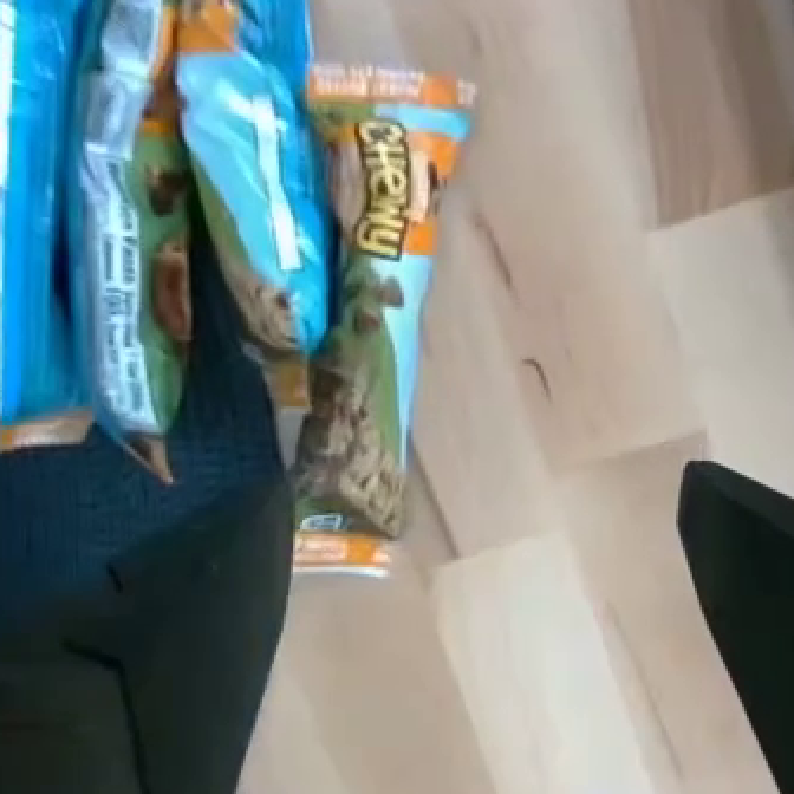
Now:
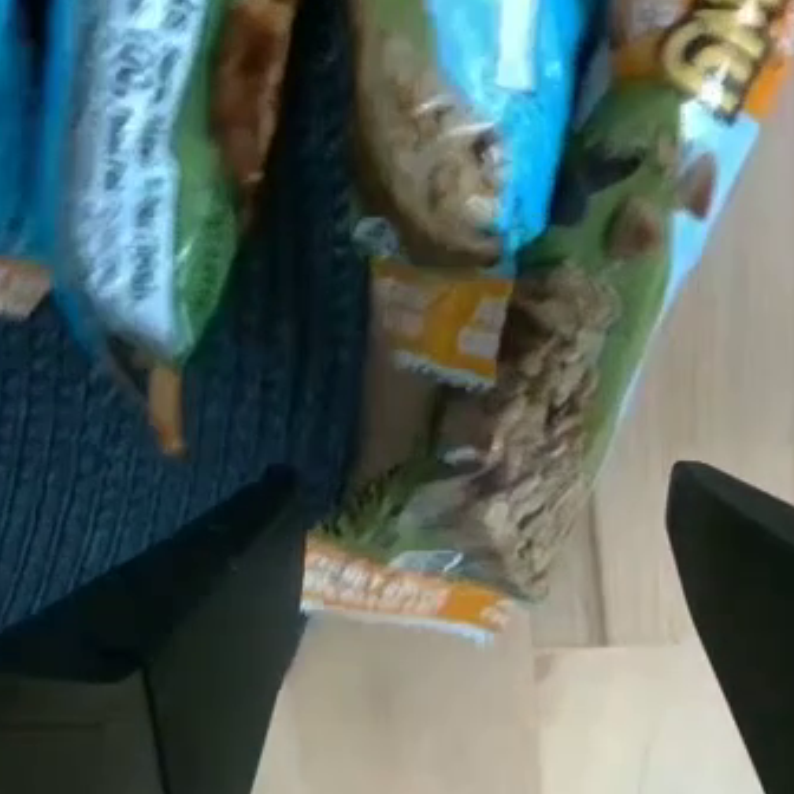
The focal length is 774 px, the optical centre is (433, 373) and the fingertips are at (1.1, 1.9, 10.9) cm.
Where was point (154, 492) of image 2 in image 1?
[167, 514]
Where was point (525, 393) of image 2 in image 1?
[338, 412]
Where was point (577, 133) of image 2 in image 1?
[338, 280]
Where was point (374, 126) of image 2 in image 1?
[236, 301]
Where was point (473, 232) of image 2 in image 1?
[286, 340]
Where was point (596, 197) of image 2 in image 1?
[346, 309]
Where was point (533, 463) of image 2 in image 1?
[352, 448]
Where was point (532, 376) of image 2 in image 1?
[339, 403]
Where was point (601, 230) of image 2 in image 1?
[351, 324]
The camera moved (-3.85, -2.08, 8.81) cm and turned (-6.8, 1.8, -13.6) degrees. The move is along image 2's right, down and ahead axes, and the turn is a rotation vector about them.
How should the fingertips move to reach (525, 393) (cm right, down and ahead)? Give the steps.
Same point in image 1: (338, 412)
Lens distortion: small
Corrected for the turn = (338, 412) rotated by (6.8, -1.8, 13.6) degrees = (317, 294)
Shift in x = 317 - 525 = -208 px
Pixels from centre = 317 - 433 = -116 px
Depth = (focal length * move right - pixels from centre * move ahead) / shift = (774 * (-3.85) - (-116) * 8.81) / (-208) = (-2979.9 - (-1021.96)) / (-208) = -1957.94 / (-208) = 9.4 cm
Right of the camera = (x - centre x) * depth / focal length = (525 - 433) * 9.4 / 774 = 1.1 cm
Down from the camera = (y - centre y) * depth / focal length = (393 - 373) * 9.4 / 774 = 0.2 cm
From the fingertips = (right, down, depth) - fingertips = (1.1, 0.2, 9.4) - (1.1, 1.9, 10.9) = (0.0, -1.7, -1.5) cm
Between the fingers? no
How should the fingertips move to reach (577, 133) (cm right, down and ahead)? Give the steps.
Same point in image 1: (338, 280)
Lens distortion: small
Corrected for the turn = (338, 280) rotated by (6.8, -1.8, 13.6) degrees = (347, 162)
Shift in x = 347 - 577 = -230 px
Pixels from centre = 347 - 433 = -86 px
Depth = (focal length * move right - pixels from centre * move ahead) / shift = (774 * (-3.85) - (-86) * 8.81) / (-230) = (-2979.9 - (-757.66)) / (-230) = -2222.24 / (-230) = 9.7 cm
Right of the camera = (x - centre x) * depth / focal length = (577 - 433) * 9.7 / 774 = 1.8 cm
Down from the camera = (y - centre y) * depth / focal length = (133 - 373) * 9.7 / 774 = -3.0 cm
From the fingertips = (right, down, depth) - fingertips = (1.8, -3.0, 9.7) - (1.1, 1.9, 10.9) = (0.7, -4.9, -1.2) cm
Between the fingers? no
